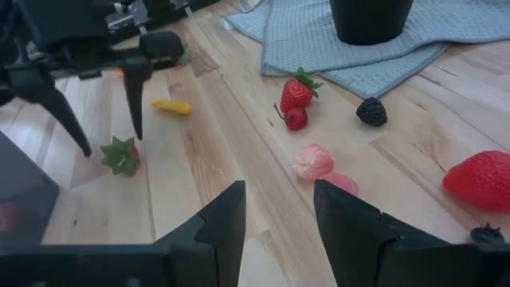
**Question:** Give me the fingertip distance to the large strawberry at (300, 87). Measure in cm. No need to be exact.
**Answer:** 17

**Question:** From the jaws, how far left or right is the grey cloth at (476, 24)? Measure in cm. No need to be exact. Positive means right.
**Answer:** +24

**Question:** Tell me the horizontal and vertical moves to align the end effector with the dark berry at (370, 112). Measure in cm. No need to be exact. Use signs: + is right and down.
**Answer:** +9, +0

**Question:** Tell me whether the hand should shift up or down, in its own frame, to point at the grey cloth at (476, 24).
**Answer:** up

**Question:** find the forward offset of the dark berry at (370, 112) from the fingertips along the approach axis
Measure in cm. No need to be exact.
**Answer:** 13

